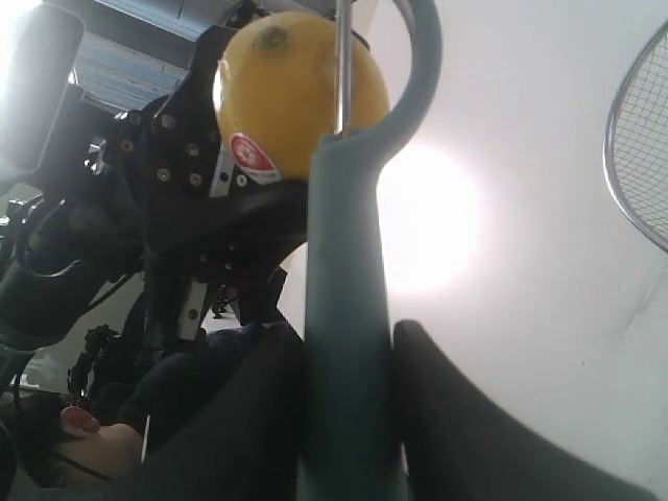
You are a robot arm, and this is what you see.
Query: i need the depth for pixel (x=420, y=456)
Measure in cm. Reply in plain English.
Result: Relative to the camera, pixel (x=420, y=456) sits at a depth of 8.2 cm.
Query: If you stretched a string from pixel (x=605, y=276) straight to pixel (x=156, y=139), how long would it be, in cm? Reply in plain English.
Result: Between pixel (x=605, y=276) and pixel (x=156, y=139), the distance is 36.3 cm.
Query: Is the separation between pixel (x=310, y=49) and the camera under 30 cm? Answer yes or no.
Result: yes
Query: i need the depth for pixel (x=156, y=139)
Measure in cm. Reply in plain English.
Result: Measured from the camera, pixel (x=156, y=139) is 21.8 cm away.
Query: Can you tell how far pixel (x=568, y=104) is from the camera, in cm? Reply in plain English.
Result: The range from the camera to pixel (x=568, y=104) is 51.5 cm.
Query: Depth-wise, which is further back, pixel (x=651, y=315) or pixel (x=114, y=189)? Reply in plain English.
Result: Checking pixel (x=651, y=315) against pixel (x=114, y=189), the farther from the camera turns out to be pixel (x=651, y=315).
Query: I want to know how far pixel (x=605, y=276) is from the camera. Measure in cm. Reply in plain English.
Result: The z-distance from the camera to pixel (x=605, y=276) is 41.7 cm.
